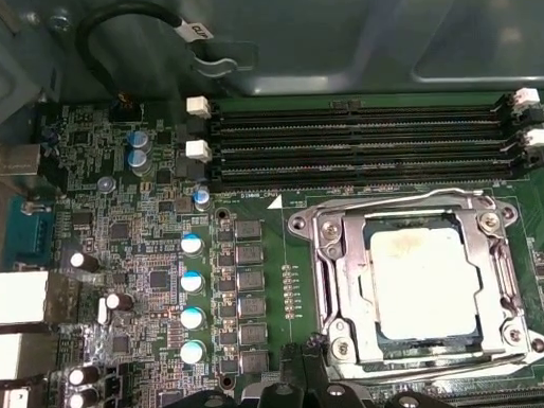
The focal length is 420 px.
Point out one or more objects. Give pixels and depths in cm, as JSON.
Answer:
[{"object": "cpu", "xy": [416, 282], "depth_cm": 16.9}]

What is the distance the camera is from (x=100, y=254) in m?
0.17

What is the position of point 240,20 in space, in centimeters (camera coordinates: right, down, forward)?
(-1.2, -6.9, 15.7)

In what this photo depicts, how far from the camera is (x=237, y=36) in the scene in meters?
0.17

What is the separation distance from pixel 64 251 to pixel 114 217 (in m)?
0.02

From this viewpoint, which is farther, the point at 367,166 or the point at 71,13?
the point at 367,166

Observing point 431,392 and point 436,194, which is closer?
point 431,392

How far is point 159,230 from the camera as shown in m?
0.18

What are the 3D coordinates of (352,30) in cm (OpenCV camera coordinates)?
(3.2, -6.9, 16.4)

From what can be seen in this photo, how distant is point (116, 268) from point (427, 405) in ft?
0.41

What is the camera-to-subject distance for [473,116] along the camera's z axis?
0.20m

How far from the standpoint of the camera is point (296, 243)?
0.589 feet

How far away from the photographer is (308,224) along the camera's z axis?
0.18 meters

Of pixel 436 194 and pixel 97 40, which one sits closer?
pixel 97 40

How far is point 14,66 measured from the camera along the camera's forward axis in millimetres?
126

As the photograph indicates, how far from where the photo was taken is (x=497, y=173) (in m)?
0.19

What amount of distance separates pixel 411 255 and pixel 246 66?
4.24 inches

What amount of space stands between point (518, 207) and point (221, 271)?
0.14m
